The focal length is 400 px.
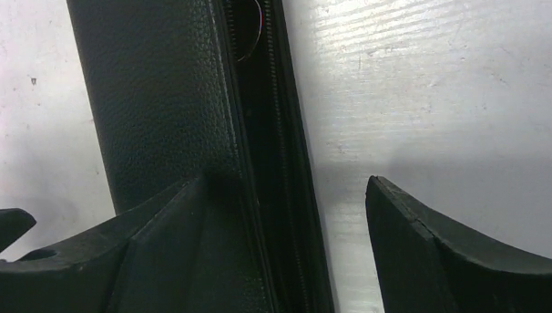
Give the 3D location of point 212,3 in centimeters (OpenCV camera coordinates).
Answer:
(-2.3, -5.6, 14.2)

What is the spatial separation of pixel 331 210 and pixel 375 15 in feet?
0.276

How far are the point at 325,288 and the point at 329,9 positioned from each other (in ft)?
0.395

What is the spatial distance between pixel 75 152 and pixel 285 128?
14.9 cm

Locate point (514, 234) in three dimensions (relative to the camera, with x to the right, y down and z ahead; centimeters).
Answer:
(8.9, 2.9, 14.5)

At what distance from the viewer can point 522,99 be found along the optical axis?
13.4cm

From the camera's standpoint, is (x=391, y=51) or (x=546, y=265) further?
(x=391, y=51)

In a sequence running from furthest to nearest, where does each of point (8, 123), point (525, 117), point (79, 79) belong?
1. point (8, 123)
2. point (79, 79)
3. point (525, 117)

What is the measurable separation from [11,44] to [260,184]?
0.650ft

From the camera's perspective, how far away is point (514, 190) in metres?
0.142

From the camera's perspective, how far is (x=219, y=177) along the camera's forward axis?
0.155m

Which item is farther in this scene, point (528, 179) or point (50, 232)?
point (50, 232)

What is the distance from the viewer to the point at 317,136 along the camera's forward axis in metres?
0.171

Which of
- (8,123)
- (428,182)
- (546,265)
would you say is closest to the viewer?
(546,265)

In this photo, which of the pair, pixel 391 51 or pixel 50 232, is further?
pixel 50 232

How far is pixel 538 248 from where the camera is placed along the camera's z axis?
14.2 centimetres

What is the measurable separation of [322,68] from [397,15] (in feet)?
0.120

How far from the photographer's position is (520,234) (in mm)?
144

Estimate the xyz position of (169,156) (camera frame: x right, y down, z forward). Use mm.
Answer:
(-44, 0, 168)

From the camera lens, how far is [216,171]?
0.509 ft

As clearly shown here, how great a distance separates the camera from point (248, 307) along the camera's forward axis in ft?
0.544

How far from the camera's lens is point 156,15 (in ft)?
0.511

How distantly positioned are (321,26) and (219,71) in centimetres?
4.7
